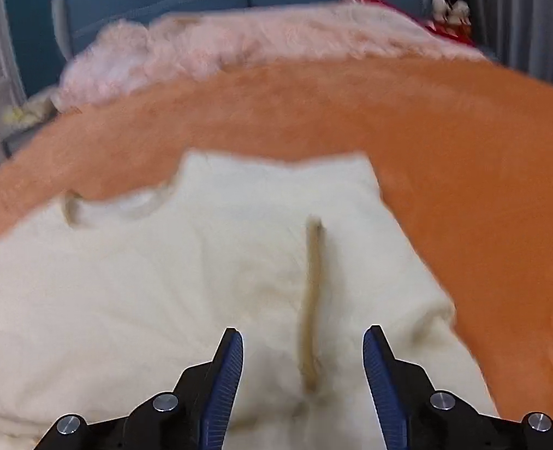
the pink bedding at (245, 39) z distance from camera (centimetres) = 110
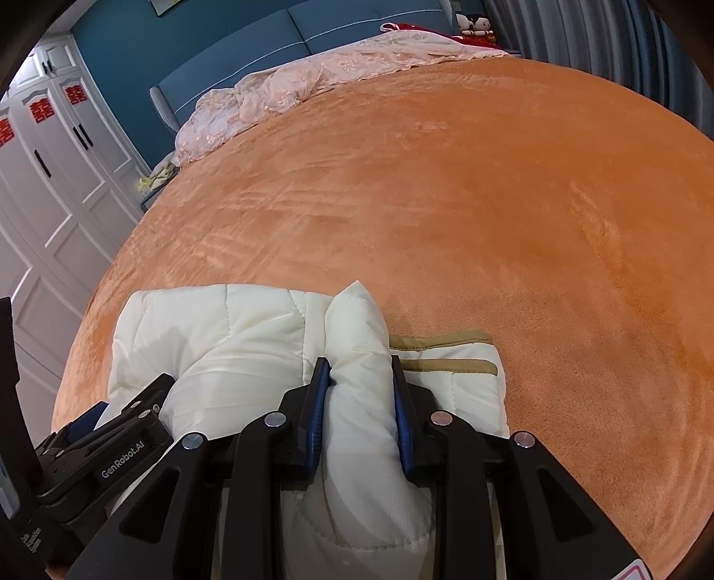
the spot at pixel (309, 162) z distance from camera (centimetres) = 37
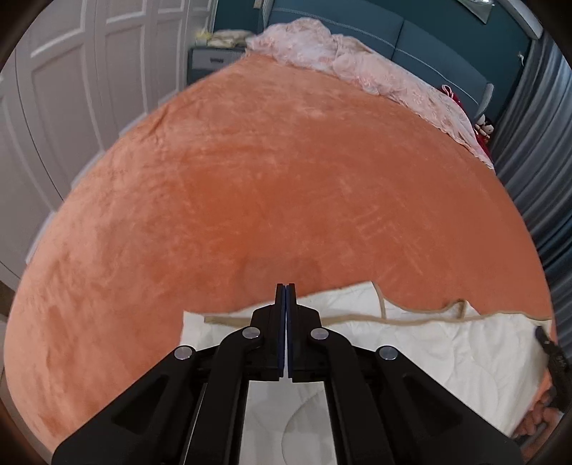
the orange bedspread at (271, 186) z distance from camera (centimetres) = 33
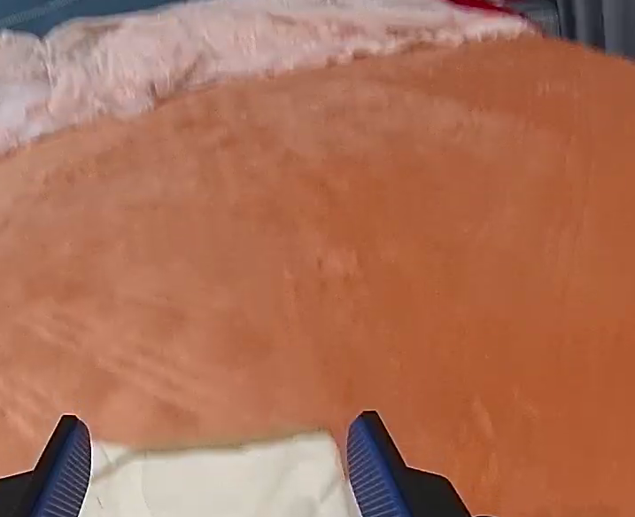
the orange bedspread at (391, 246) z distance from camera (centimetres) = 56
